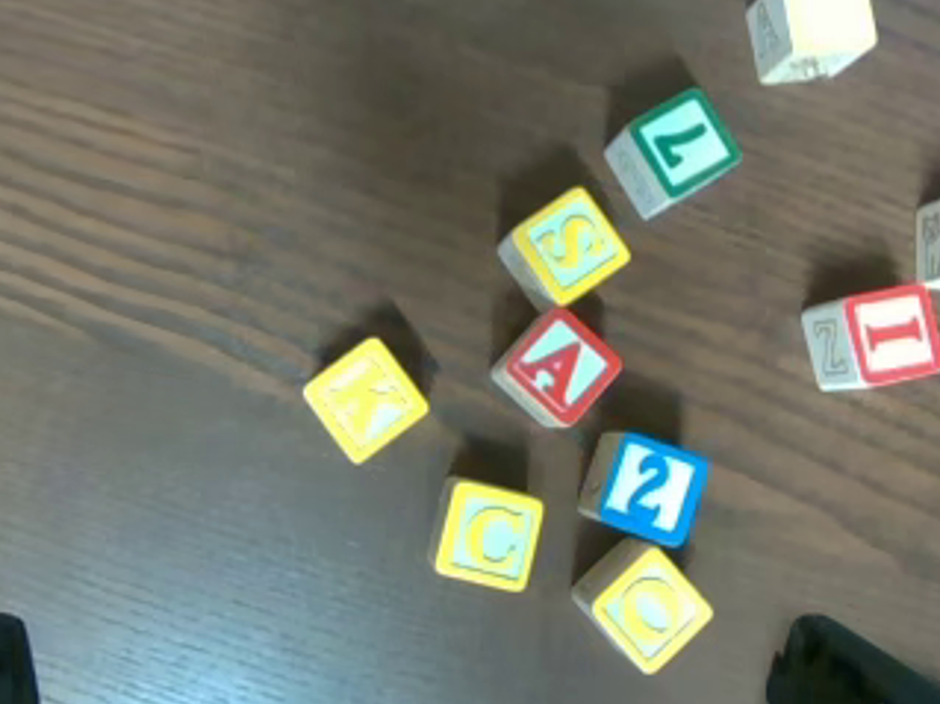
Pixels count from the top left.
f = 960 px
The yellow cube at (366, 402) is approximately 3 centimeters in width.
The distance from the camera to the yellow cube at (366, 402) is 31 centimeters.
